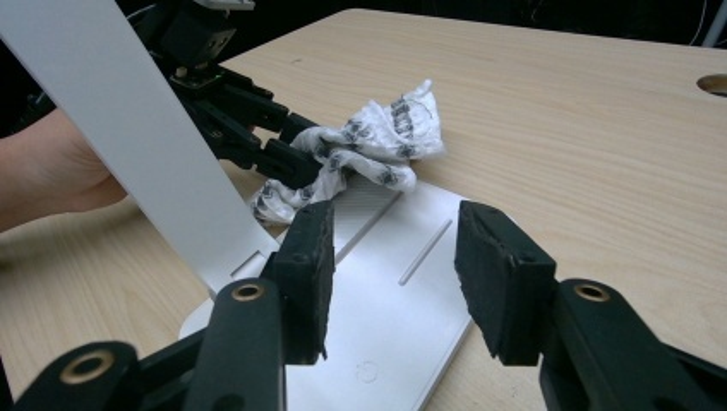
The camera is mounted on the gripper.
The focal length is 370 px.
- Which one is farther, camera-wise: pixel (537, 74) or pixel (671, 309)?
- Pixel (537, 74).
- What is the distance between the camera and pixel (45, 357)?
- About 21.0 cm.
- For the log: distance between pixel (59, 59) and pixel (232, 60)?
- About 45.2 cm.
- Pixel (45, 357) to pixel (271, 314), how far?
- About 23.1 cm.
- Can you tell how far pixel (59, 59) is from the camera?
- About 13.2 cm.
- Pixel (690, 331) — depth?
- About 17.5 cm.
